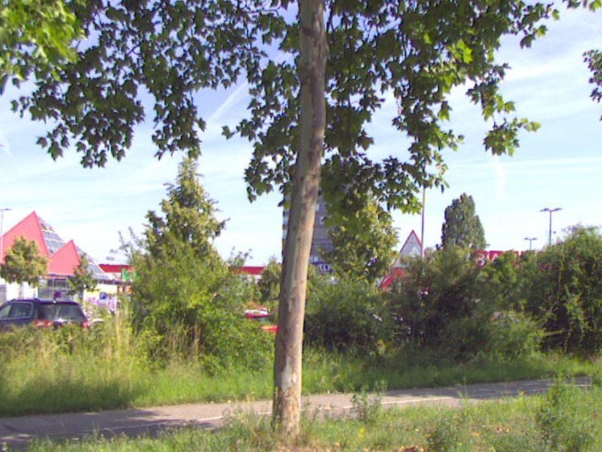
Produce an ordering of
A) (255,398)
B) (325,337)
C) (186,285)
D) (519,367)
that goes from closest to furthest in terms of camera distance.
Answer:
(255,398), (186,285), (325,337), (519,367)

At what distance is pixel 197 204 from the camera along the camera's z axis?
2572 centimetres

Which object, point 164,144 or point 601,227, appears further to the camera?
point 601,227

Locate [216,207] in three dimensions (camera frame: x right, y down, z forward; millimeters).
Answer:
(-2682, -531, 26553)

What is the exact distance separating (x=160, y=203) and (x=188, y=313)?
9.28 meters

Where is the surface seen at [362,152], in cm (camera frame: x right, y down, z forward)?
(74, -84, 1045)

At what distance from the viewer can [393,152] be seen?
409 inches

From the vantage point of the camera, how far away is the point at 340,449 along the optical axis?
7617 millimetres

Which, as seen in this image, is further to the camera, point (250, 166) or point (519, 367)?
point (519, 367)

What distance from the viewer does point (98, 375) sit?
1384 centimetres

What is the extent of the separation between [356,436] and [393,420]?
238cm

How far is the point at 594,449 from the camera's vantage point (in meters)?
8.65

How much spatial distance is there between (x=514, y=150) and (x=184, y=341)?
27.4 feet

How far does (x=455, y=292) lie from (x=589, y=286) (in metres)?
5.70

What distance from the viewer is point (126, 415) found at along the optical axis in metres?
12.2

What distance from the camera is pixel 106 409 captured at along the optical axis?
1303cm

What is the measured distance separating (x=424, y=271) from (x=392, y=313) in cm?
138

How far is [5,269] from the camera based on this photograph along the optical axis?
4748 cm

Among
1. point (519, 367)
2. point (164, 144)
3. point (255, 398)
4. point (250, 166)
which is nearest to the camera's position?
point (255, 398)

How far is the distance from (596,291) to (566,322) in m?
1.29

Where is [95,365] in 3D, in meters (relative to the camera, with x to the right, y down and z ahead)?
(-3.65, 2.39, 14.68)

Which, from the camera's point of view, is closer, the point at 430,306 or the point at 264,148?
the point at 264,148

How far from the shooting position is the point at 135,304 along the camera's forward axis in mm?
17593
